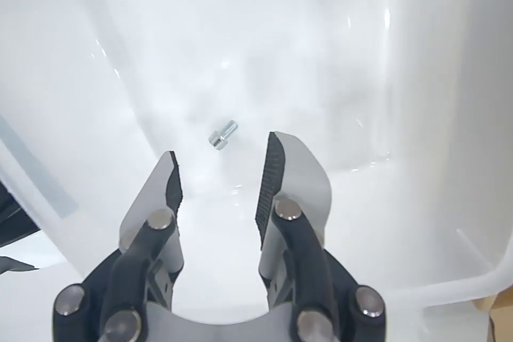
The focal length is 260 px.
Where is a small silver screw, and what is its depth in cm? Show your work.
Location: (223, 134)
Endpoints: (212, 145), (236, 122)
Apparent span = √((236 - 212)² + (145 - 122)²) = 33 px
True span ≈ 2.6 cm
Depth = focal length · true span / apparent span = 260 · 2.6 / 33 = 20.5 cm
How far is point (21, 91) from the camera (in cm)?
18.0
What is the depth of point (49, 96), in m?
0.191
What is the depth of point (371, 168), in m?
0.200
